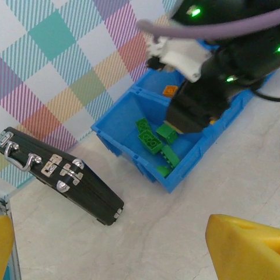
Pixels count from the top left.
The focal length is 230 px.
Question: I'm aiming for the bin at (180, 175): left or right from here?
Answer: Right

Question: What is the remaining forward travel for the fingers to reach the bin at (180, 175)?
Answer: 0.337m

